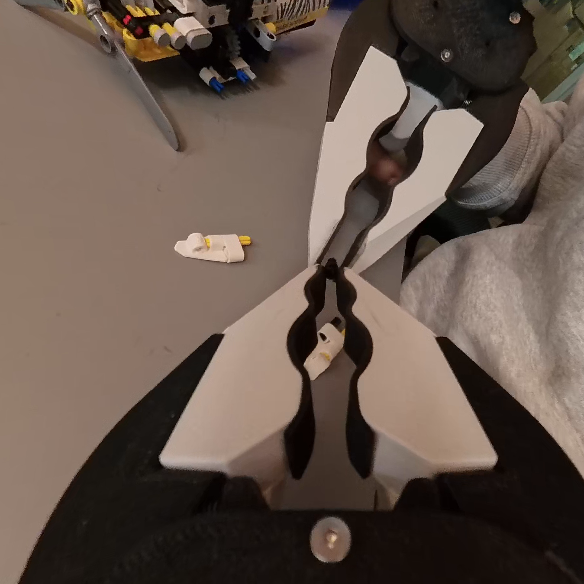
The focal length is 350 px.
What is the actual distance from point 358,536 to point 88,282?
0.14 metres

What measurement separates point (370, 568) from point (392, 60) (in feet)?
0.61

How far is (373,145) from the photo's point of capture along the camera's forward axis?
0.699 feet

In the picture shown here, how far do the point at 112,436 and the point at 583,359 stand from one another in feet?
0.64

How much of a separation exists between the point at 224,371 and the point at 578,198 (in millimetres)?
236

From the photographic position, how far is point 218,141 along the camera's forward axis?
0.22 metres

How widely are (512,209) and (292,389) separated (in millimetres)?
321

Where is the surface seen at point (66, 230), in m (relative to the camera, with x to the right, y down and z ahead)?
(-0.092, -0.026, 0.160)

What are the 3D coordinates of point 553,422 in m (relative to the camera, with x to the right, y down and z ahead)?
(0.125, 0.062, 0.149)

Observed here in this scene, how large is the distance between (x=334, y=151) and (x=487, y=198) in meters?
0.21

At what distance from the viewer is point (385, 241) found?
158 millimetres

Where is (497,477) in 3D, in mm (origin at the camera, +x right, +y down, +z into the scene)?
(37, 33, 57)

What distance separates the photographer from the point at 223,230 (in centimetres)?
19.3

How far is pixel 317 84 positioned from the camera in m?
0.31

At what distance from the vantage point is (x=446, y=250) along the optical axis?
0.837ft

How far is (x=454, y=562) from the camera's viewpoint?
4.4 cm

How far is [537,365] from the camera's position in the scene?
172mm

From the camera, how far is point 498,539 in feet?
0.15
